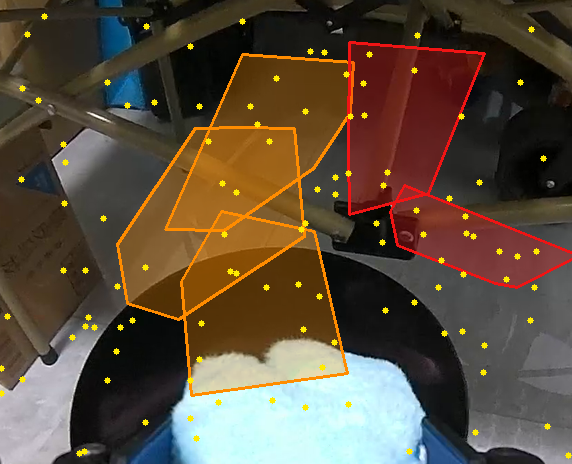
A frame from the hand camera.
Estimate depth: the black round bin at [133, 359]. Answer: 31.3 centimeters
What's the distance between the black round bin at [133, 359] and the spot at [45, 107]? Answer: 17.3 centimeters
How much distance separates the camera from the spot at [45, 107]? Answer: 29.5 centimeters
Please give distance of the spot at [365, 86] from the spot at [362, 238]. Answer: 87.5 centimeters
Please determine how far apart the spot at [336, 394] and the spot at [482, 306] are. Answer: 56.0 centimeters
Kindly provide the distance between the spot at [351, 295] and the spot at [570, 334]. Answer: 42.1 centimeters
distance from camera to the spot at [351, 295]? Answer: 32.9 centimeters
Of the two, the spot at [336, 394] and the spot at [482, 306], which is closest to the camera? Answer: the spot at [336, 394]
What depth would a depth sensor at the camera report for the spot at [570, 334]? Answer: 58.1 centimeters
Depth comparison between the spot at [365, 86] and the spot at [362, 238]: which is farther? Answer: the spot at [365, 86]
